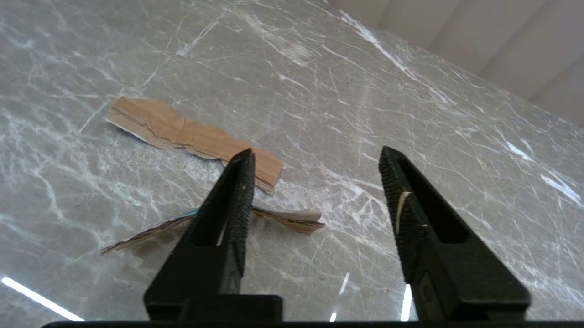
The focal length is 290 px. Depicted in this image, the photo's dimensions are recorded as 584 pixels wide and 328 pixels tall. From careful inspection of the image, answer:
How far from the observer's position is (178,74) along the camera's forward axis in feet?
0.876

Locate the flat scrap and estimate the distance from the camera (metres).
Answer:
(191, 137), 0.227 metres

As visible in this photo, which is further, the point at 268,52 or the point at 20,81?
the point at 268,52

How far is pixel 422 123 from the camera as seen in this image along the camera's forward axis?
317 millimetres

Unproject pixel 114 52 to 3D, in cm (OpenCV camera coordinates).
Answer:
(-16.0, -10.2, 26.4)

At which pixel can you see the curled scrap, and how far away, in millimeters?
(292, 219), 207 millimeters

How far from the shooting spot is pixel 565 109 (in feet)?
1.272

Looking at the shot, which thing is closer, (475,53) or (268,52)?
(268,52)

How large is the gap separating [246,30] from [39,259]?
28.0 cm

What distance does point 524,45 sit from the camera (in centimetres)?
35.5

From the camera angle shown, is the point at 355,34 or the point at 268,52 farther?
the point at 355,34

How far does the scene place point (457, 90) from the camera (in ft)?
1.224

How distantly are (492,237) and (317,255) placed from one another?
0.161m

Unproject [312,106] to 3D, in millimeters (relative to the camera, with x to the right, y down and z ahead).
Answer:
(18, -58, 287)

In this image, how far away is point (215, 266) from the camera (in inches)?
2.68

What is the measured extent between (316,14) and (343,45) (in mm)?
67

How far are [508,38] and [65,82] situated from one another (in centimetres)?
46.7

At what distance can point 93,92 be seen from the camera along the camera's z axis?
0.766ft

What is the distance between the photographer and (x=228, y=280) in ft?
0.229
